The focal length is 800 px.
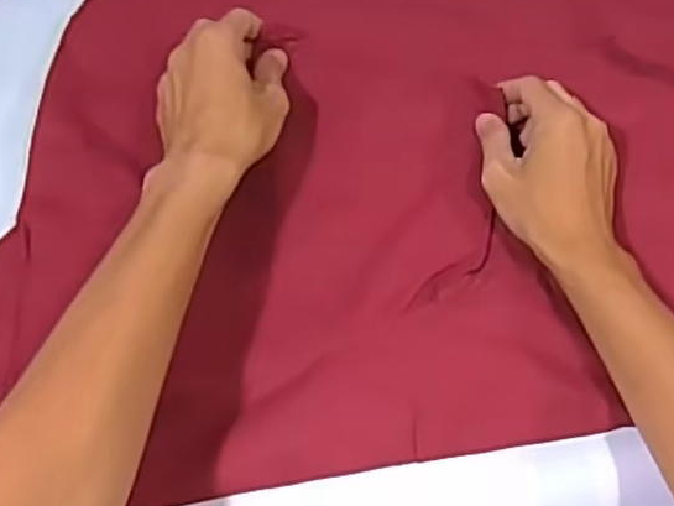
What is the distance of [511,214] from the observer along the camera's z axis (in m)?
0.500

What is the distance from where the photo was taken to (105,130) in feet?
1.978

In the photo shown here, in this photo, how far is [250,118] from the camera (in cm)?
50.6

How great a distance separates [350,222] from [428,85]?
11.8 centimetres

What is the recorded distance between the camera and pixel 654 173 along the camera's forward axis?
0.524 metres

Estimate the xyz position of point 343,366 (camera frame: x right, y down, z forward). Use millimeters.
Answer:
(7, 69, 503)

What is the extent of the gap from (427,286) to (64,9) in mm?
365

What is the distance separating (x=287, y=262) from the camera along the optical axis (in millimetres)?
535

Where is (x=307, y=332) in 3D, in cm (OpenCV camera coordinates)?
(-1.5, 4.9, 51.6)

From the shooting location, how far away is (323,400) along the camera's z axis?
49.8cm

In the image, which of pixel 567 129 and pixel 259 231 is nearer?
pixel 567 129

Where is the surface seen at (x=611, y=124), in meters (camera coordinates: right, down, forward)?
(0.198, -0.092, 0.541)

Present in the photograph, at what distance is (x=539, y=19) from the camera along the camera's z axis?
561 millimetres

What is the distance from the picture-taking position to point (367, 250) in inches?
20.98

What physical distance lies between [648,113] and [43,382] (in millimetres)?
410

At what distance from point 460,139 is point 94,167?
0.261 meters

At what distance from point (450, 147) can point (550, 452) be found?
0.216 meters

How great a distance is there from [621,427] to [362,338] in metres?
0.166

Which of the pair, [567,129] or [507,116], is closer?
[567,129]

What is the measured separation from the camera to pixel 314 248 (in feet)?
1.769
